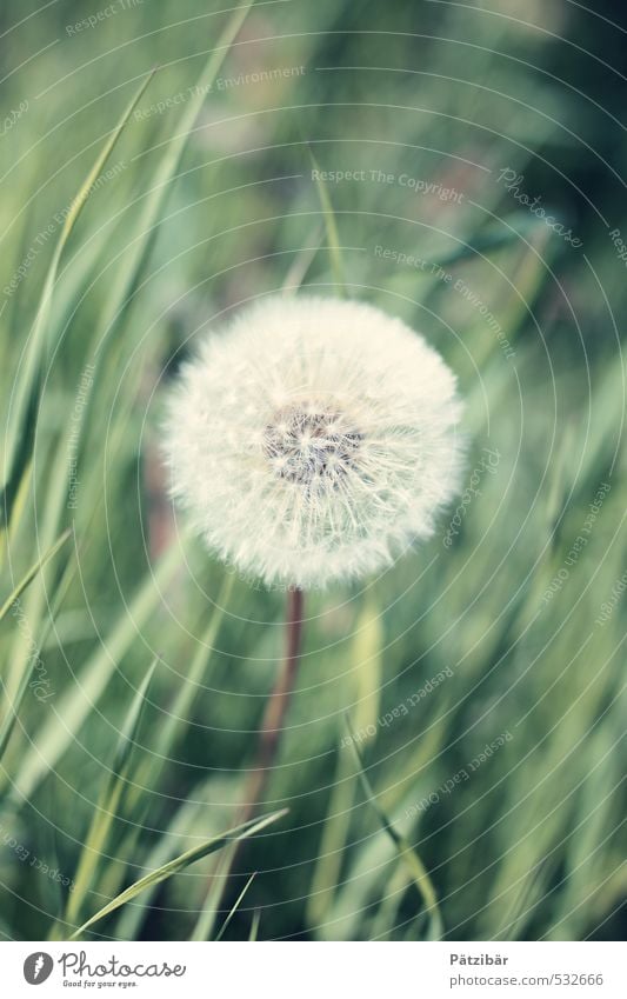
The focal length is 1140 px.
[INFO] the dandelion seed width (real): 1.7 inches.
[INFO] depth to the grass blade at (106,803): 6.8 inches.
